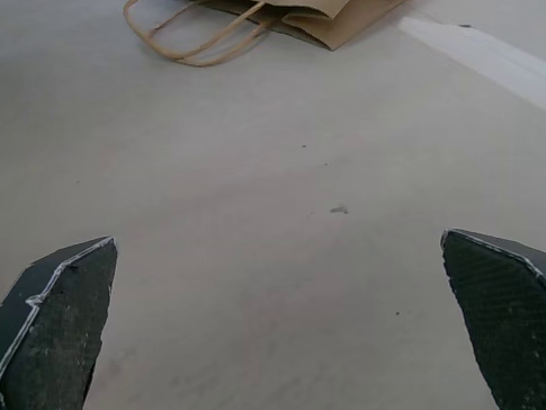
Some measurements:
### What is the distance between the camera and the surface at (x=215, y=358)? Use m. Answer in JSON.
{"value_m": 0.149}

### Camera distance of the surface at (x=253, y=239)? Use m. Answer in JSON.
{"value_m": 0.187}

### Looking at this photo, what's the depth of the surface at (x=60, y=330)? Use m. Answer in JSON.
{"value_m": 0.069}

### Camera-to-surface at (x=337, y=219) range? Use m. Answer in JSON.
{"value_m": 0.197}

